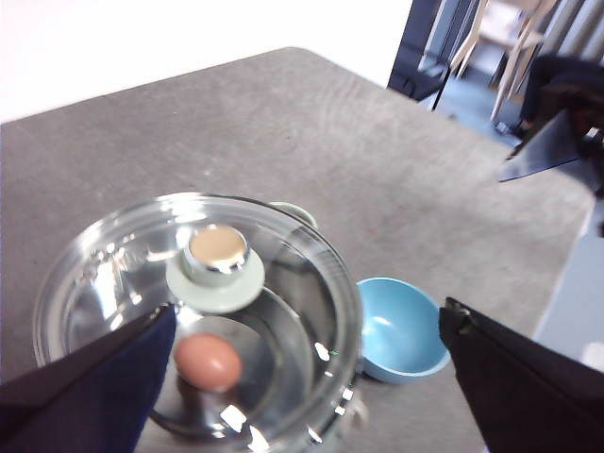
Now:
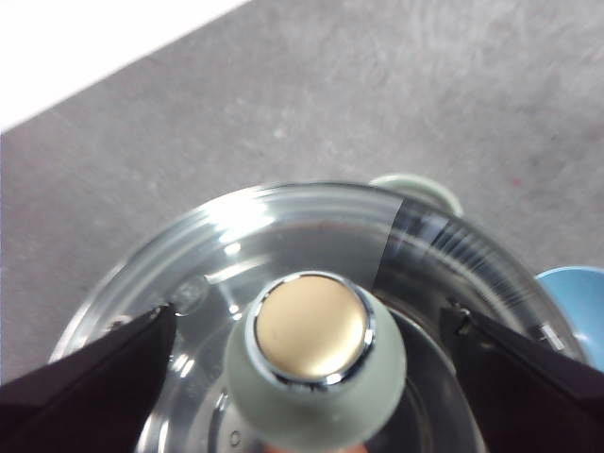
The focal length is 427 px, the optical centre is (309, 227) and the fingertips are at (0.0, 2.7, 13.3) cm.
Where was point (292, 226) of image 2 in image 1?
[215, 222]
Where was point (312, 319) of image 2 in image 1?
[219, 246]
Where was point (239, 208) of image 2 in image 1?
[181, 204]
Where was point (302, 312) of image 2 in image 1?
[215, 243]
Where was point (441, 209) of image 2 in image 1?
[302, 221]
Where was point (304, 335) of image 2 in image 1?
[214, 251]
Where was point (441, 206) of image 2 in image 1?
[303, 220]
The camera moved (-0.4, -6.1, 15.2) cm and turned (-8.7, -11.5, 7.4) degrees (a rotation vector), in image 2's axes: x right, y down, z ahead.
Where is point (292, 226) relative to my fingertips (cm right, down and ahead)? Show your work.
In image 1: (215, 222)
Lens distortion: small
Corrected for the turn = (215, 222) rotated by (8.7, 11.5, -7.4) degrees = (297, 164)
Parallax in y = 164 - 226 = -62 px
Pixels from centre = 164 - 227 = -63 px
Depth = (focal length * move down - pixels from centre * move ahead) / parallax = (427 * (-6.1) - (-63) * 15.2) / (-62) = (-2604.7 - (-957.6)) / (-62) = -1647.1 / (-62) = 26.6 cm
Right of the camera = (x - centre x) * depth / focal length = (292 - 309) * 26.6 / 427 = -1.1 cm
Down from the camera = (y - centre y) * depth / focal length = (226 - 227) * 26.6 / 427 = -0.1 cm
From the fingertips = (right, down, depth) - fingertips = (-1.1, -0.1, 26.6) - (0.0, 2.7, 13.3) = (-1.1, -2.8, 13.3) cm
Between the fingers? no
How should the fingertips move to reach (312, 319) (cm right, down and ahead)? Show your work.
In image 1: (219, 246)
Lens distortion: small
Corrected for the turn = (219, 246) rotated by (8.7, 11.5, -7.4) degrees = (305, 187)
Parallax in y = 187 - 319 = -132 px
Pixels from centre = 187 - 227 = -40 px
Depth = (focal length * move down - pixels from centre * move ahead) / parallax = (427 * (-6.1) - (-40) * 15.2) / (-132) = (-2604.7 - (-608)) / (-132) = -1996.7 / (-132) = 15.1 cm
Right of the camera = (x - centre x) * depth / focal length = (312 - 309) * 15.1 / 427 = 0.1 cm
Down from the camera = (y - centre y) * depth / focal length = (319 - 227) * 15.1 / 427 = 3.3 cm
From the fingertips = (right, down, depth) - fingertips = (0.1, 3.3, 15.1) - (0.0, 2.7, 13.3) = (0.1, 0.6, 1.8) cm
Between the fingers? no
